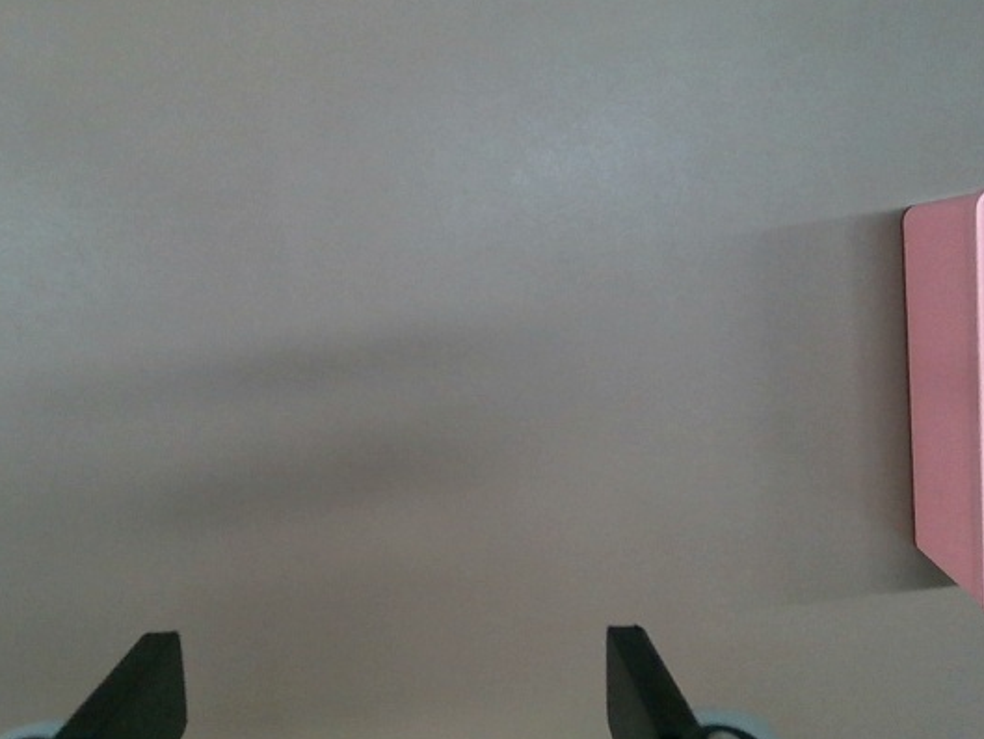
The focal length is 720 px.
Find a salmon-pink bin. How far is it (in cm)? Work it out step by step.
Pixel: (968, 244)
Endpoints: (970, 196), (970, 591)
Span in pixels = 591 − 196 = 395 px
Physical span ≈ 30.1 cm
Distance = focal length × physical span / span in pixels = 720 × 30.1 / 395 = 54.9 cm
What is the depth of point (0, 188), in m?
0.600
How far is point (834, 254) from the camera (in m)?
0.587
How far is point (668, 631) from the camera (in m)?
0.653
